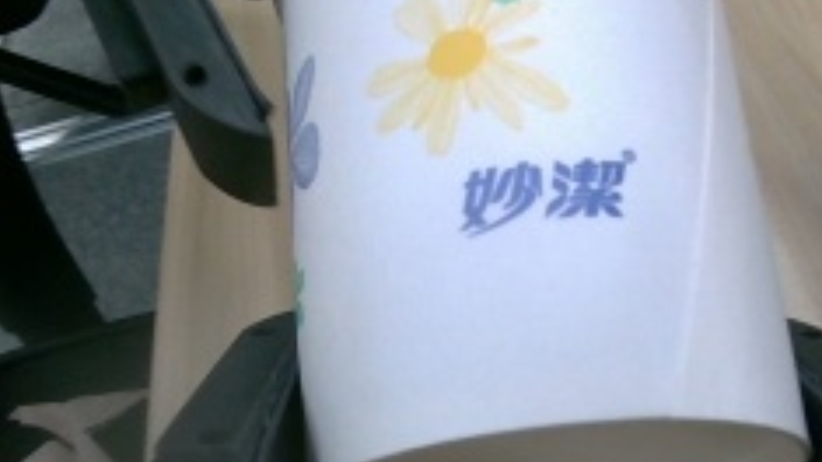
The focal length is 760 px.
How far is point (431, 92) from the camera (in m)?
0.06
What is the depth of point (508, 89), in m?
0.06
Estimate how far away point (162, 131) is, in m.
1.30
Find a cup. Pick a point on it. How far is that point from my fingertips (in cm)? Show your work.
Where the fingertips would meet: at (520, 362), depth ≈ 11.2 cm
Cup: at (550, 397), depth ≈ 5.6 cm
Ahead = object depth - fingertip depth = 5.6 - 11.2 = -5.6 cm
Right of the fingertips ≈ -0.2 cm
Down from the fingertips ≈ -0.1 cm
Straight-line distance = sqrt(ahead^2 + right^2 + down^2) = sqrt((-5.6)^2 + (-0.2)^2 + (-0.1)^2) = 5.6 cm
